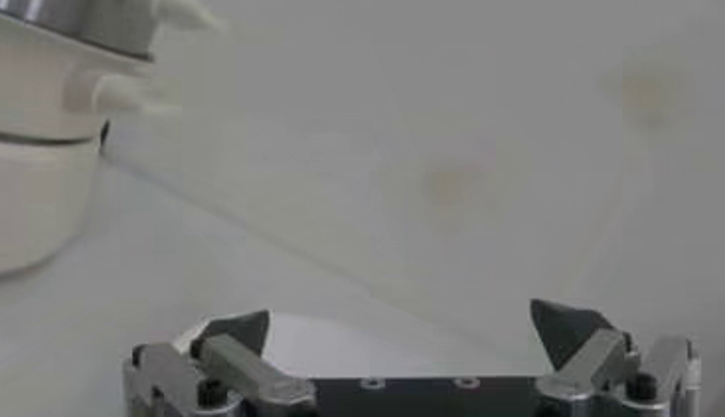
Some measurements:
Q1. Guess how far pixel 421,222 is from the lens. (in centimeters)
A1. 71.0 cm

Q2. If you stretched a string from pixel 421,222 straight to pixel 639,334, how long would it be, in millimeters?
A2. 272 mm

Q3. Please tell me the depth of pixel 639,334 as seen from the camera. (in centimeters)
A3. 72.2 cm

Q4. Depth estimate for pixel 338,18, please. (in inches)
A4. 26.6 in

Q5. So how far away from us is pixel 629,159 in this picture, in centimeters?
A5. 68.8 cm

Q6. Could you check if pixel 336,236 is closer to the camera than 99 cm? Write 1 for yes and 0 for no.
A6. 1

